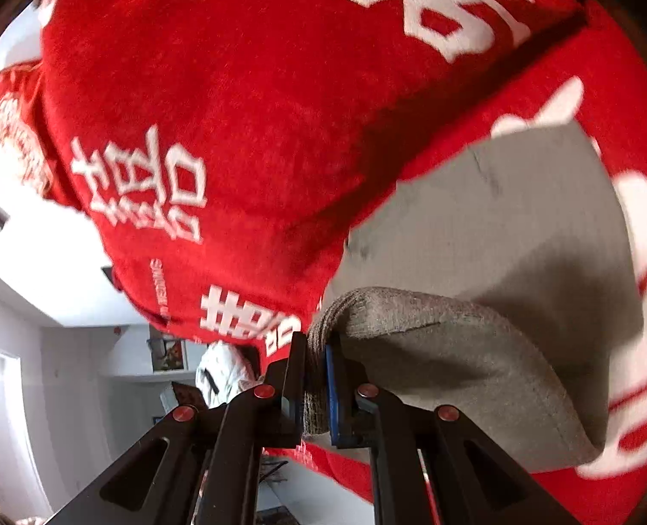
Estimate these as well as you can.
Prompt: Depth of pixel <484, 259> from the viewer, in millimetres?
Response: 185 mm

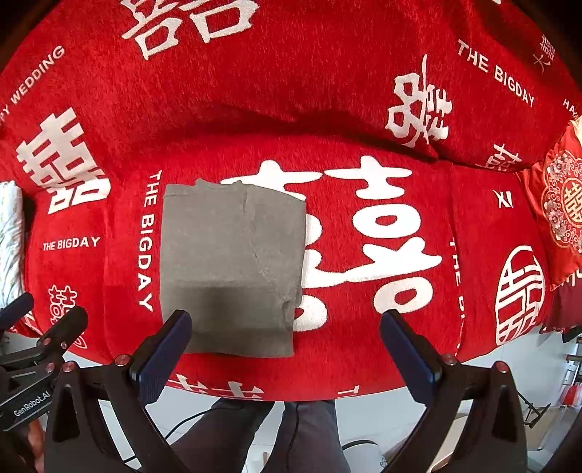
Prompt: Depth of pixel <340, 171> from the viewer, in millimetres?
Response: 403 mm

